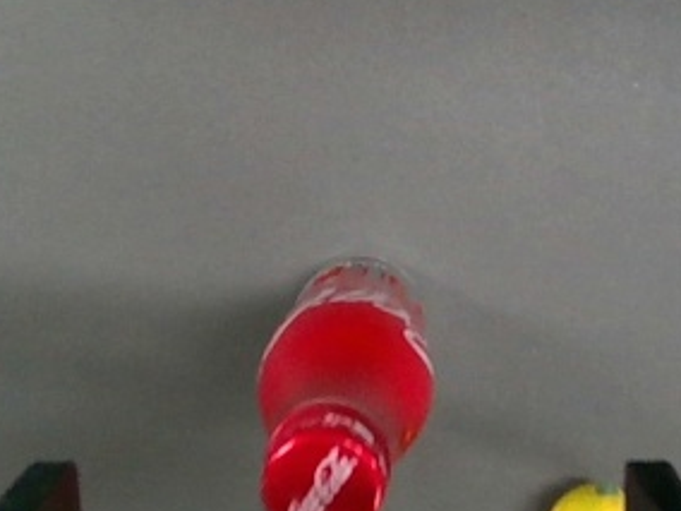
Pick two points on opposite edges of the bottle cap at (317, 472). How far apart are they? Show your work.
Real span ≈ 2.6 cm
Edge pixels: (267, 463), (385, 486)
Apparent span = √((385 - 267)² + (486 - 463)²) = 120 px
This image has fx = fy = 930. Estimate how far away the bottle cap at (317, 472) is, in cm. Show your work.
Depth = focal length × real span / apparent span = 930 × 2.6 / 120 = 20.1 cm
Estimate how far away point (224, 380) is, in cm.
38.0
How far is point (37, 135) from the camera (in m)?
0.376
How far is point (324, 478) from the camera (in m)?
0.199
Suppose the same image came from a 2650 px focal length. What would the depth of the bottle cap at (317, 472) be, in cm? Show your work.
Depth = focal length × real span / apparent span = 2650 × 2.6 / 120 = 57.4 cm
